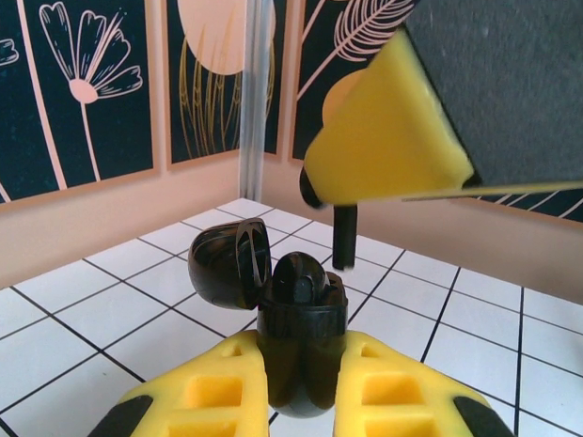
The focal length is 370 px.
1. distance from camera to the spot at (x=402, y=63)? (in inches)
Maybe 2.9 inches.
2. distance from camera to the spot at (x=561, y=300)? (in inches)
Maybe 23.1 inches.
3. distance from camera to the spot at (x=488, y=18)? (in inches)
Maybe 2.8 inches.
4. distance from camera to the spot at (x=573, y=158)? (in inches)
Maybe 2.7 inches.
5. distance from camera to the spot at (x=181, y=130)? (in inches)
Maybe 27.7 inches.
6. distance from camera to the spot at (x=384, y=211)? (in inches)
Maybe 30.5 inches.
